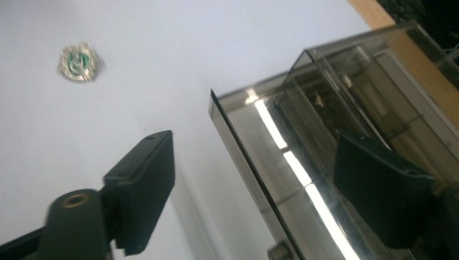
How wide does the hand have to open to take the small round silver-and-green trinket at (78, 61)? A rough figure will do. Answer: The physical width of the small round silver-and-green trinket at (78, 61) comes out to 3 centimetres.
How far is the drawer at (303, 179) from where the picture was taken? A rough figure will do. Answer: From the lens, the drawer at (303, 179) is about 23 centimetres away.
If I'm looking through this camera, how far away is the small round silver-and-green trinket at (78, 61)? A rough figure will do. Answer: In camera coordinates, the small round silver-and-green trinket at (78, 61) has a depth of 23 centimetres.
